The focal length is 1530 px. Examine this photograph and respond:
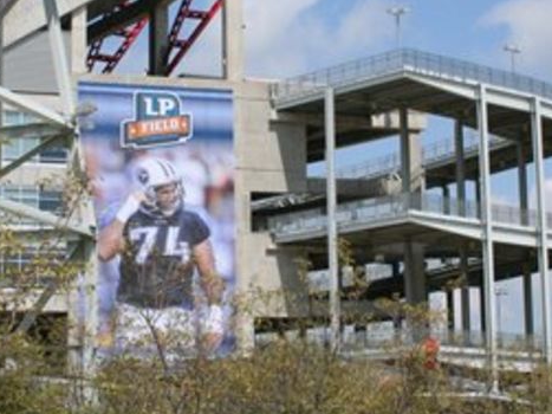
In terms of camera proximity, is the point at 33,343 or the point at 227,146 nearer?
the point at 33,343

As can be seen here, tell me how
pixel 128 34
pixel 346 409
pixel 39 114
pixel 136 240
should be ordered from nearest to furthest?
pixel 346 409
pixel 39 114
pixel 136 240
pixel 128 34

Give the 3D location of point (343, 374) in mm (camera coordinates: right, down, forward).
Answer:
(1222, 3036, 27981)

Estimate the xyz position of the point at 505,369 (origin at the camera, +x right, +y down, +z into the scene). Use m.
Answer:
(7.97, 5.64, 53.70)

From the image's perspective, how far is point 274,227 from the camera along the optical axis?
70.5 m

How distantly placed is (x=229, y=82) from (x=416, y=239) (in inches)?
441

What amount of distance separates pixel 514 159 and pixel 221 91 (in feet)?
62.1

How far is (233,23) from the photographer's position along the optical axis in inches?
2670

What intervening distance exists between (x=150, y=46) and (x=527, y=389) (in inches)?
1138

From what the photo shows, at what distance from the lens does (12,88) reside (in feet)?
224

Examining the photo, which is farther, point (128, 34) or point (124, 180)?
point (128, 34)

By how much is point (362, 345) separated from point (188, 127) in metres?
24.3

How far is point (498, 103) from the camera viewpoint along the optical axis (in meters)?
69.4

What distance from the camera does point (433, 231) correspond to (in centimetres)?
6810

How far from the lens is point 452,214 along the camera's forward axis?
221ft

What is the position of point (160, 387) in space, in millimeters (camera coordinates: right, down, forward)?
(-1849, 2875, 24496)

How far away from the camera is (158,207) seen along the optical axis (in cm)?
6567

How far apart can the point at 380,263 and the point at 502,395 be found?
26.4 metres

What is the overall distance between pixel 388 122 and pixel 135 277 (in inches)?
685

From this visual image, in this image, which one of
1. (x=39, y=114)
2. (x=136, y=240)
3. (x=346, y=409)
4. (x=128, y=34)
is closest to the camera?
(x=346, y=409)

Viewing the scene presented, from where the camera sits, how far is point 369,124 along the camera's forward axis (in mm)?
73506

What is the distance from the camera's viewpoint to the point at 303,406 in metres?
24.9
